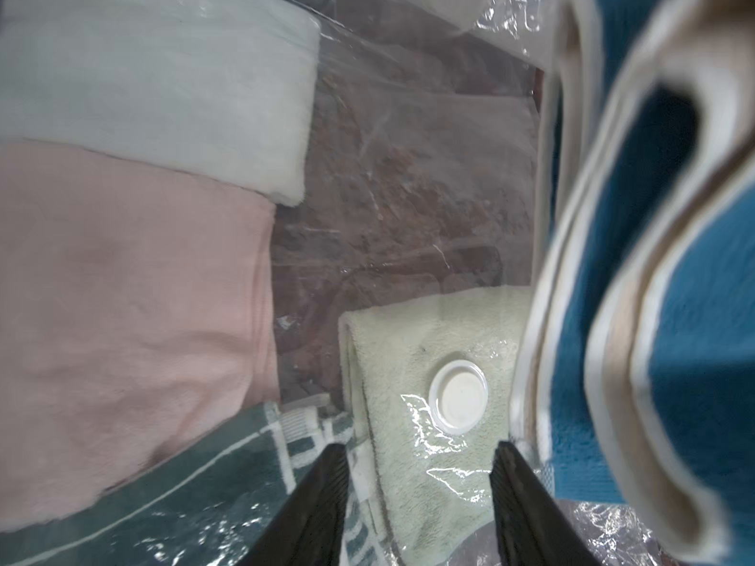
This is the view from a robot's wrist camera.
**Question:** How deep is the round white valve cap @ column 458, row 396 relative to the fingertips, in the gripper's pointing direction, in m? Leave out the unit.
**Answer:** 0.139

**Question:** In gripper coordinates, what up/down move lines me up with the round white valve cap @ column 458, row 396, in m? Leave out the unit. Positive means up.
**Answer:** -0.122

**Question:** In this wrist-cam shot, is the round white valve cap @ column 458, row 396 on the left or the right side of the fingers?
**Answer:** right

